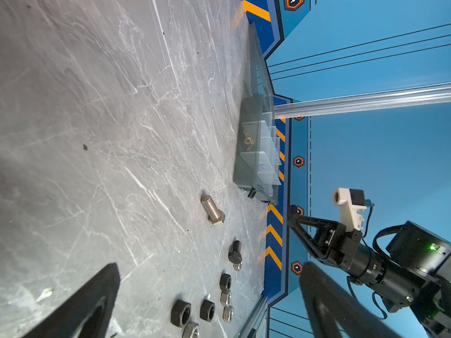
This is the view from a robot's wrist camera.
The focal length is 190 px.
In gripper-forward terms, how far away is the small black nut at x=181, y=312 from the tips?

~6.4 cm

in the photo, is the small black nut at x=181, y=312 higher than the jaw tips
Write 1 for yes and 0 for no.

0

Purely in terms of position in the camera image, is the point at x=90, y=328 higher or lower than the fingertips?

lower

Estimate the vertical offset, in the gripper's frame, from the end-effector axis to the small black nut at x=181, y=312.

15.3 cm down

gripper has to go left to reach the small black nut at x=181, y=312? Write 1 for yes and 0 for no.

1

